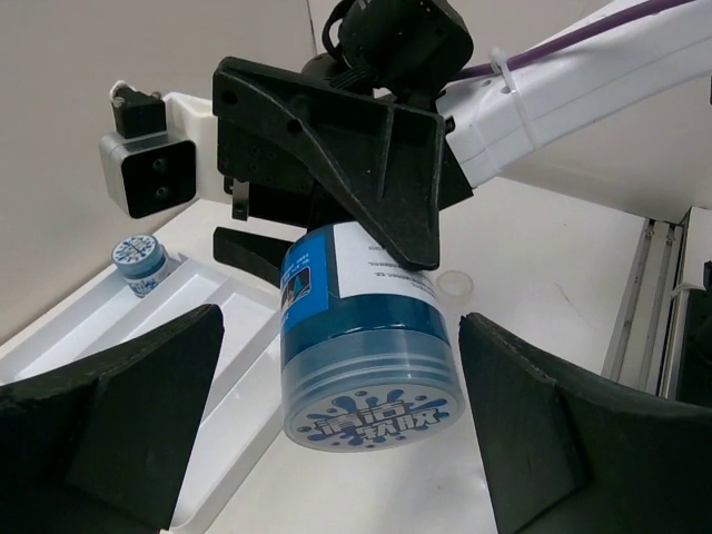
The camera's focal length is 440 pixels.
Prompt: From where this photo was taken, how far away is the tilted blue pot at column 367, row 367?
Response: 13.4 cm

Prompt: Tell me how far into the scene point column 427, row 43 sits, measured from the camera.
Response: 24.5 cm

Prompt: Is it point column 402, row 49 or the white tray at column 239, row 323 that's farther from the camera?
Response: the white tray at column 239, row 323

